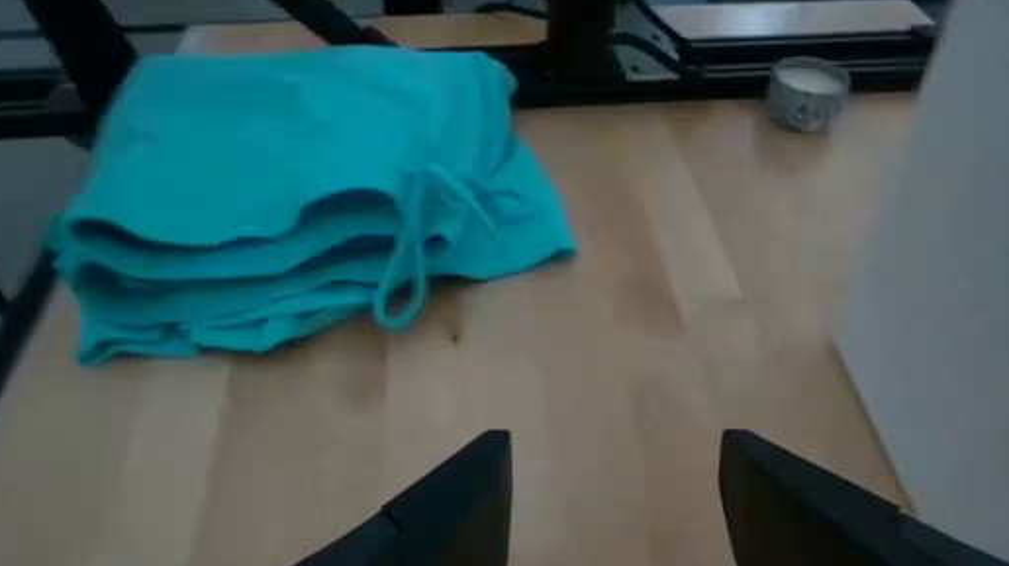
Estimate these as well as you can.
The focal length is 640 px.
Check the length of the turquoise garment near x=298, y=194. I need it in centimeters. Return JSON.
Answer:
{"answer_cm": 27.7}
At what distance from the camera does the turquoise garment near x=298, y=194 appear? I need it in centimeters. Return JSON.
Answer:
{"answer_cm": 34.3}
